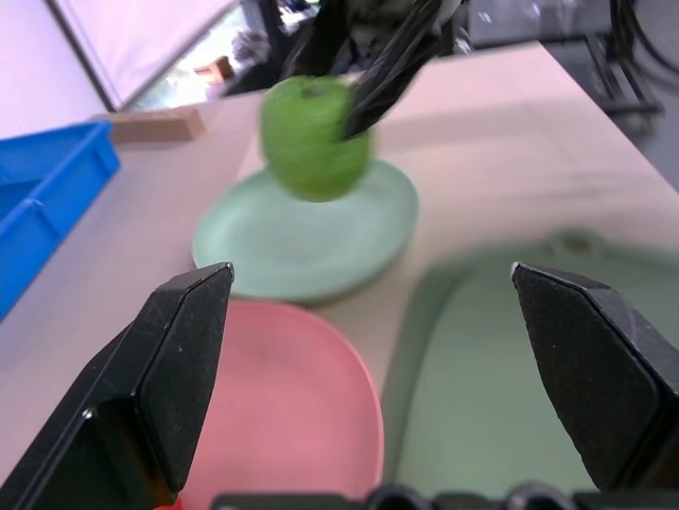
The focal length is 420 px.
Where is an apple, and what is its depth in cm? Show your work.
Location: (316, 165)
Opposite edges: (316, 78), (316, 201)
Apparent span = 201 − 78 = 123 px
Actual span ≈ 6.9 cm
Depth = focal length × actual span / apparent span = 420 × 6.9 / 123 = 23.6 cm
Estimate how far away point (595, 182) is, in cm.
35.2
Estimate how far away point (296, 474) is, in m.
0.214
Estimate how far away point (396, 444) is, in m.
0.216
